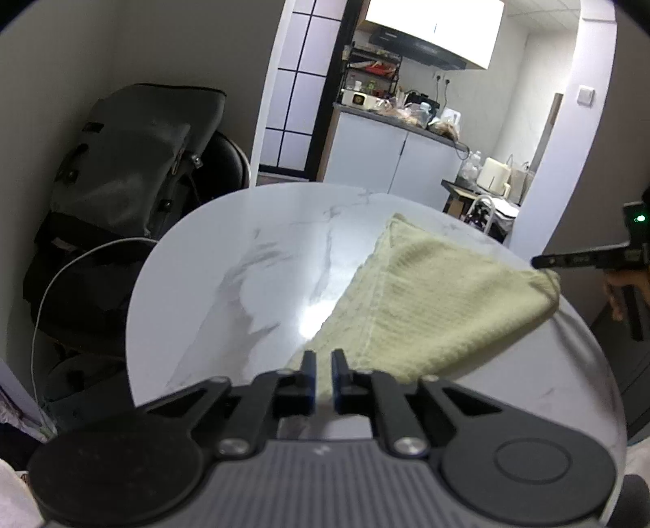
[request] Depth to point (397, 168), please.
[reply] roughly 2008mm
[request] How far away does point (483, 263) sit from the point where this was shot?
[reply] roughly 359mm
[request] Please determine how far apart point (397, 168) and point (525, 488) are.
[reply] roughly 2222mm
